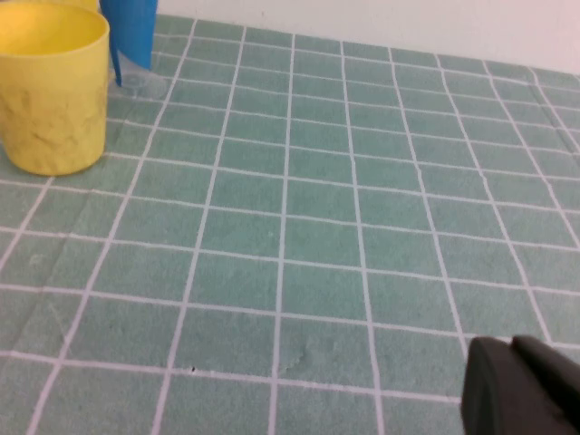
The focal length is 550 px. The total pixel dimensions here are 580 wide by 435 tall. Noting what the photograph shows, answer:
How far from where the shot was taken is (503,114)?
51.0cm

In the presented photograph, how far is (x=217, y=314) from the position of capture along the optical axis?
0.28m

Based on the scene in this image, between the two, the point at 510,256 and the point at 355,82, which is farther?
the point at 355,82

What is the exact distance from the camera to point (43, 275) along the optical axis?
0.947ft

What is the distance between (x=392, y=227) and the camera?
1.184ft

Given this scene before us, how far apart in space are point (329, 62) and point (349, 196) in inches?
8.40

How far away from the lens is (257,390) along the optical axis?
10.00 inches

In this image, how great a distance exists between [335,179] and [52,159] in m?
0.19

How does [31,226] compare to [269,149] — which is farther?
[269,149]

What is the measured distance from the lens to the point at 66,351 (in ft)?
0.84

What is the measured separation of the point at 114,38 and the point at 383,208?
0.23 m

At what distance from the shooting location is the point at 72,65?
29.9cm

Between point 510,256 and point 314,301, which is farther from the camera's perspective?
point 510,256

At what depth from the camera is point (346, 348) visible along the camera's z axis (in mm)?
280

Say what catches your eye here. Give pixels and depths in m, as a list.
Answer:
- yellow cup [53, 86]: 0.301 m

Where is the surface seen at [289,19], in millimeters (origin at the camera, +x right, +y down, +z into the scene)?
(7, -214, 573)

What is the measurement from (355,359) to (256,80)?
300 mm

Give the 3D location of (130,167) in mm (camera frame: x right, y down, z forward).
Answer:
(-102, -39, 369)
